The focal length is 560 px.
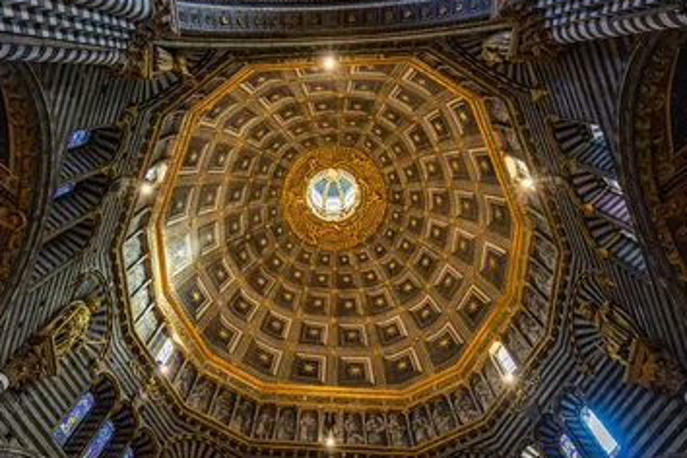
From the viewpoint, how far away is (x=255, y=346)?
2460 cm

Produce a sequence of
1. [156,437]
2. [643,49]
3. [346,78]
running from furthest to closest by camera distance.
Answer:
[346,78] > [156,437] > [643,49]

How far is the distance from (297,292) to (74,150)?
1397 centimetres

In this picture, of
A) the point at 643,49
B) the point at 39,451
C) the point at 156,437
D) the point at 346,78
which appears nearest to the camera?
the point at 643,49

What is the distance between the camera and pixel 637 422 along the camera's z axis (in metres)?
14.9

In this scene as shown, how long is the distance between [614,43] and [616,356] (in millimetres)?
7813

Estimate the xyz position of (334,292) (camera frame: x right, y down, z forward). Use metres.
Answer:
(-0.48, 3.06, 26.93)

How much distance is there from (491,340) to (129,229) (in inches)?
559

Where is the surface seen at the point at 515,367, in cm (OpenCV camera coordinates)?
(619, 504, 2048)

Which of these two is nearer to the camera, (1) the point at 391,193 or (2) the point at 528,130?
(2) the point at 528,130

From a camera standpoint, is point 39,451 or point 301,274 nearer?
point 39,451

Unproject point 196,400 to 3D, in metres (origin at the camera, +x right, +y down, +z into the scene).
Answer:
(-5.67, 6.60, 21.04)

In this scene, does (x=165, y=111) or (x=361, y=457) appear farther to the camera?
(x=361, y=457)

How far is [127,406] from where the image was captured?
17.8 metres

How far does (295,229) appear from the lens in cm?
2702

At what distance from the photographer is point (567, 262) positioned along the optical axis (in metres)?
17.8

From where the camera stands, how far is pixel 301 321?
1029 inches

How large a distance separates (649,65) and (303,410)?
1707 centimetres

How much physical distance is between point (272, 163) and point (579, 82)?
1567cm

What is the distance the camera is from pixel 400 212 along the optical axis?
26.8 metres

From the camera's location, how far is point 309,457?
2040 centimetres

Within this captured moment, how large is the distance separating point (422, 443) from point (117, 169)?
1426 cm

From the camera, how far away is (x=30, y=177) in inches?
484
